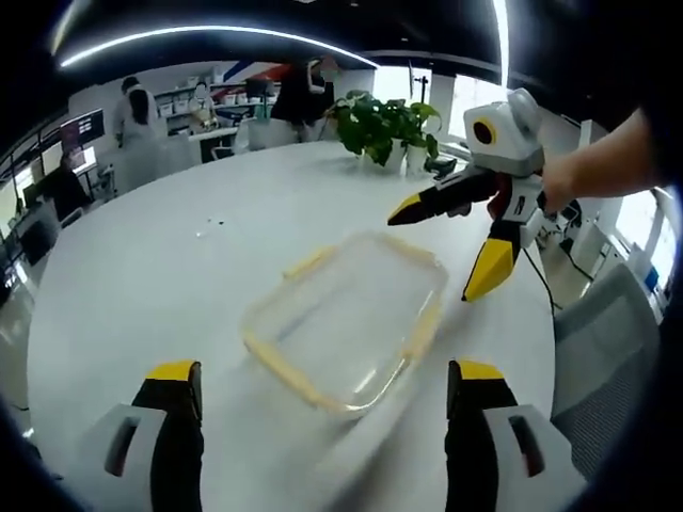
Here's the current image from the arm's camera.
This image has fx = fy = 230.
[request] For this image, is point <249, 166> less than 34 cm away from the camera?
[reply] No
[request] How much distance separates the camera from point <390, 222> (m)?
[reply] Approx. 0.265 m
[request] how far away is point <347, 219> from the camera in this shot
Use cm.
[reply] Approx. 42.5 cm
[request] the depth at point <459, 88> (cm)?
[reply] Approx. 389.2 cm
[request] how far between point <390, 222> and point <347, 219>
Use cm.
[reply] Approx. 16.8 cm
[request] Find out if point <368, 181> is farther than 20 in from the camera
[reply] Yes
